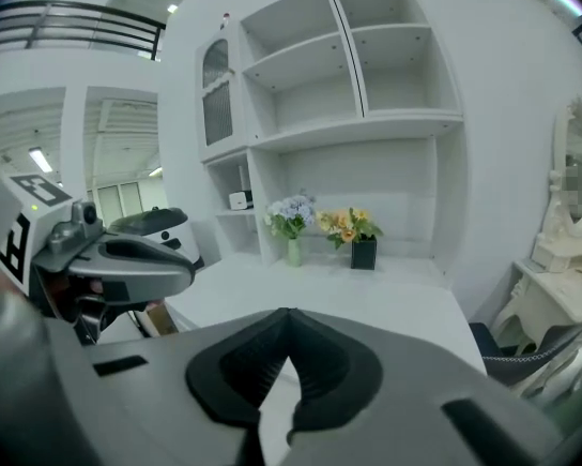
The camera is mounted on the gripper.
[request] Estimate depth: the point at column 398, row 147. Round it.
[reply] roughly 0.54 meters
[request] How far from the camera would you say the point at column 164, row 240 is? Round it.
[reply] roughly 0.85 meters
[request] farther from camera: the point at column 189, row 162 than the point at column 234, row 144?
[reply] yes
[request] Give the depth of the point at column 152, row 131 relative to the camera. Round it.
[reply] roughly 2.15 meters
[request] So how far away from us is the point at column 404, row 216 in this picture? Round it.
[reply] roughly 0.61 meters
